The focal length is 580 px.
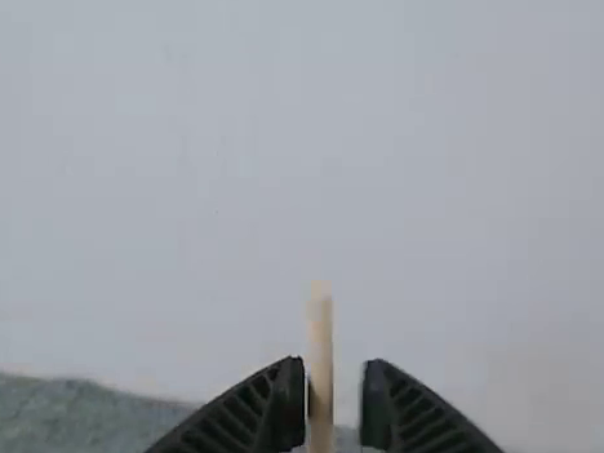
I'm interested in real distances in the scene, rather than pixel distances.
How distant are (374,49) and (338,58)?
0.021 m

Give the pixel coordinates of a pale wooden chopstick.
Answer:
(320, 337)

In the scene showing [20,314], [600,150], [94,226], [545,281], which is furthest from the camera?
[20,314]

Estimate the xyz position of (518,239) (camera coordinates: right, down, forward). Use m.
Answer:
(0.133, 0.008, 0.348)

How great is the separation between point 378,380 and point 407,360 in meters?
0.310

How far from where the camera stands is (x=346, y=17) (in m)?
0.317

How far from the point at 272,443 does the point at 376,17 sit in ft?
0.851

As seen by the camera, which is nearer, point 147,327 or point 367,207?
point 367,207

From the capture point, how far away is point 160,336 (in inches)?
18.33

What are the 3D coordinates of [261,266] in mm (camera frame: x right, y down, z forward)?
(-28, 28, 409)

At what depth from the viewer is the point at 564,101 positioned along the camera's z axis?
306mm

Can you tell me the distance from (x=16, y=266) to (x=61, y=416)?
0.405 ft

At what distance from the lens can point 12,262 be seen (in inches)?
18.52

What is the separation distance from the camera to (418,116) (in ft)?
1.085

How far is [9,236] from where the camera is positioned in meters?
0.459

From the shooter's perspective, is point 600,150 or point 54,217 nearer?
point 600,150

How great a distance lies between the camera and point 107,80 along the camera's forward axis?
374 mm

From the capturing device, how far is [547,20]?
292mm
